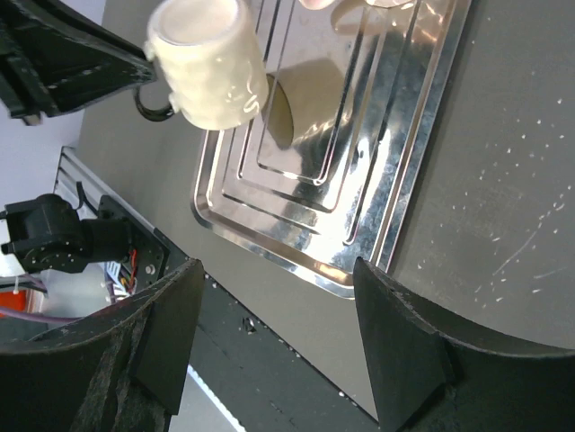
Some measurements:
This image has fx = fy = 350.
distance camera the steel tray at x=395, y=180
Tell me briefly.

I'd estimate 0.283 m.

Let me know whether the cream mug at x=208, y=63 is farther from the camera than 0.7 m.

No.

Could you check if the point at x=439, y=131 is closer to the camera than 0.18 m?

No.

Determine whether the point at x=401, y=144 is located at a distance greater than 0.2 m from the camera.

Yes.

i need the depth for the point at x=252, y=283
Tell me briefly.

The camera is 0.384 m from the point at x=252, y=283.

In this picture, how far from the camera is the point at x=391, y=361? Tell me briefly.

About 0.098 m.

